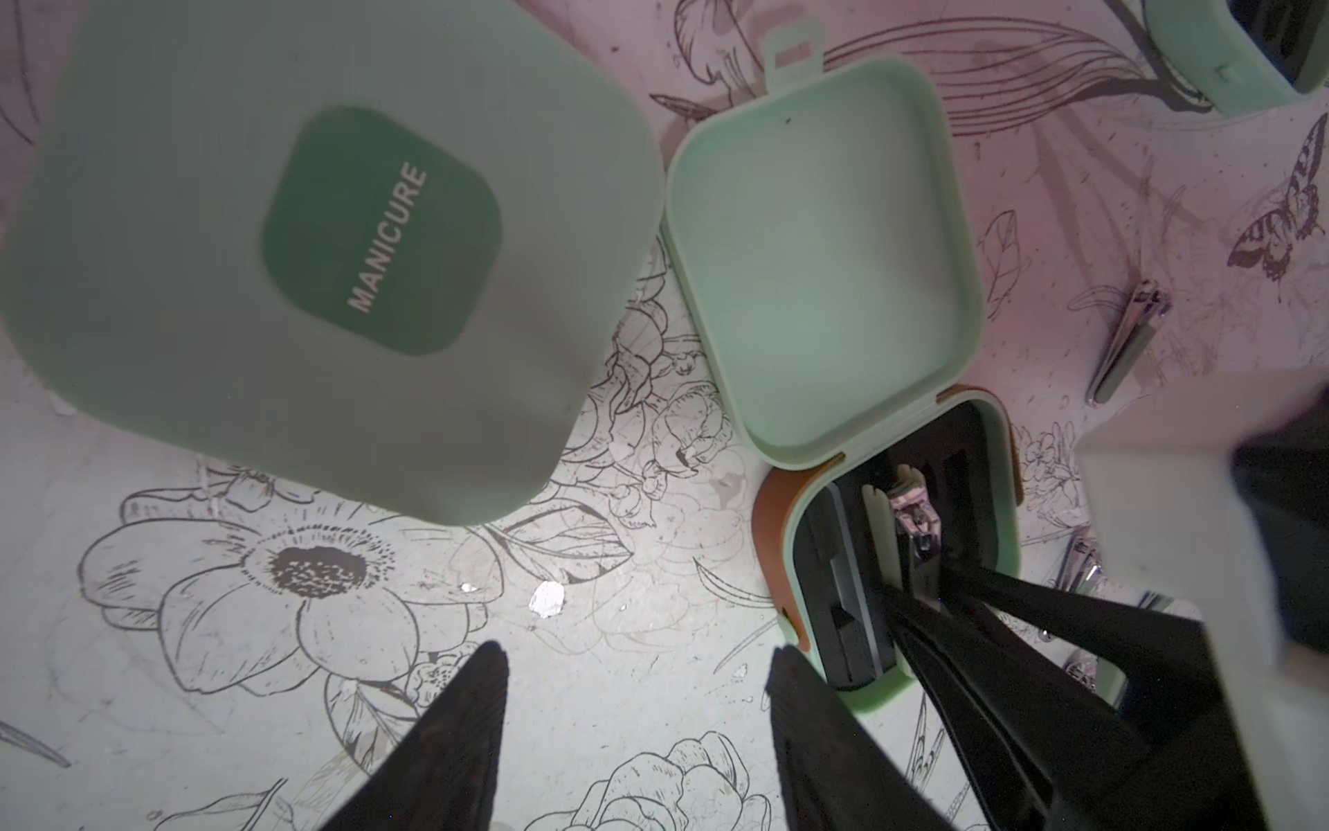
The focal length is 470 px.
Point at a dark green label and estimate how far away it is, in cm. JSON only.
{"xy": [385, 226], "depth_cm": 9.7}
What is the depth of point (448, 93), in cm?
9.6
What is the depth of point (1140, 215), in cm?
21.1
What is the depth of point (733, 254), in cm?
15.1
